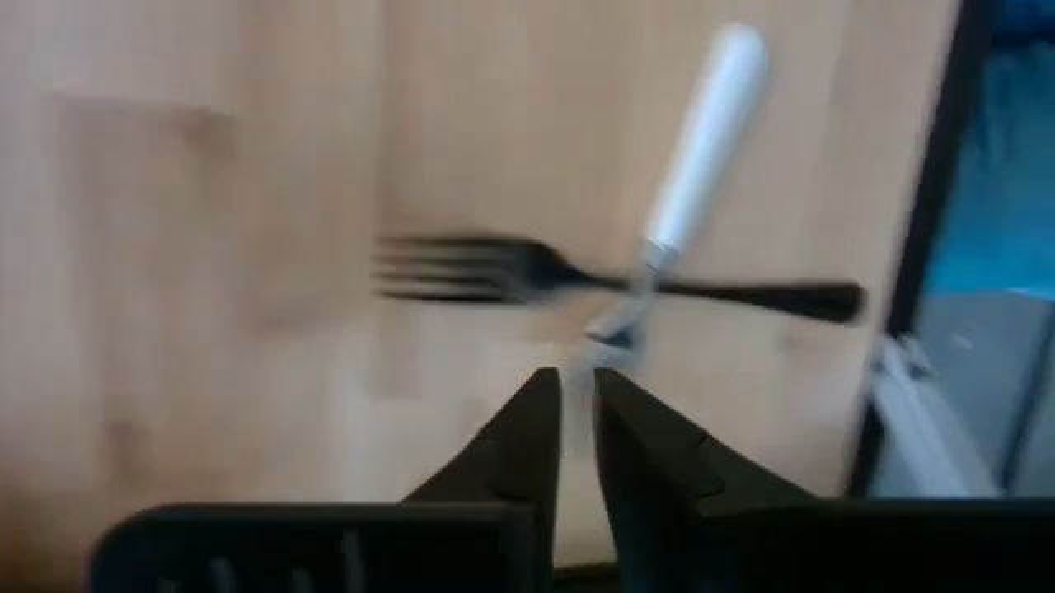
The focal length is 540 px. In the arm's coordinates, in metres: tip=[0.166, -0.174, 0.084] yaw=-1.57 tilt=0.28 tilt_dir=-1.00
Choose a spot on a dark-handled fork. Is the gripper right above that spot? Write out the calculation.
Dark-handled fork: pixel (493, 270)
Going straight down, the gripper lands at: (500, 304)
Error right in the picture ≈ -0.003 m
Error up in the picture ≈ 0.013 m
Picture right, in the arm's axes = (cos(yaw), sin(yaw)) = (cos(-1.57), sin(-1.57)) = (0.001, -1.000)
Picture up, in the arm's axes = (-sin(yaw), cos(yaw)) = (1.000, 0.001)
Move = error right × picture right + error up × picture up = -0.003 × (0.001, -1.000) + 0.013 × (1.000, 0.001) = (0.013, 0.003) m
Target = tip + move = (0.166, -0.174) + (0.013, 0.003) = (0.179, -0.171) m
Length of the move = √(0.013² + 0.003²) = 0.013 m
Lined up (within 0.02 m)? 0.013 < 0.02, so yes
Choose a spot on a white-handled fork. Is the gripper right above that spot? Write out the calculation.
White-handled fork: pixel (701, 140)
Going straight down, the gripper lands at: (500, 304)
Error right in the picture ≈ 0.076 m
Error up in the picture ≈ 0.060 m
Picture right, in the arm's axes = (cos(yaw), sin(yaw)) = (cos(-1.57), sin(-1.57)) = (0.001, -1.000)
Picture up, in the arm's axes = (-sin(yaw), cos(yaw)) = (1.000, 0.001)
Move = error right × picture right + error up × picture up = 0.076 × (0.001, -1.000) + 0.060 × (1.000, 0.001) = (0.060, -0.076) m
Target = tip + move = (0.166, -0.174) + (0.060, -0.076) = (0.226, -0.250) m
Length of the move = √(0.060² + (-0.076)²) = 0.097 m
Lined up (within 0.02 m)? 0.097 ≥ 0.02, so no
